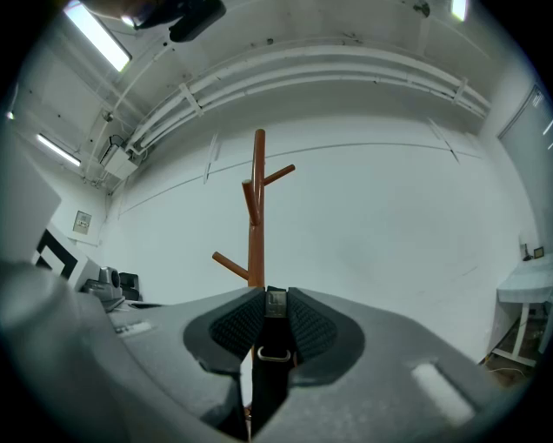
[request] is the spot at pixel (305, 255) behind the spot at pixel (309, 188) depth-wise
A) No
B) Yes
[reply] A) No
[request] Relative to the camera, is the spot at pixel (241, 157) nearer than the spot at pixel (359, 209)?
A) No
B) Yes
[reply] A) No
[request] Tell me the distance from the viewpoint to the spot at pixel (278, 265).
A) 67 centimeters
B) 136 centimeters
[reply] A) 67 centimeters
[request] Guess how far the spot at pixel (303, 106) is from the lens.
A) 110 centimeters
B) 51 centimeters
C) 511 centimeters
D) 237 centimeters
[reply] A) 110 centimeters
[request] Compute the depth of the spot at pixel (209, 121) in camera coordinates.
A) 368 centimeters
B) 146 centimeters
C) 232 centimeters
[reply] B) 146 centimeters
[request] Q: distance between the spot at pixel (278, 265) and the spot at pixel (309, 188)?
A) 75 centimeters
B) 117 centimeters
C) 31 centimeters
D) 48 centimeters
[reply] D) 48 centimeters
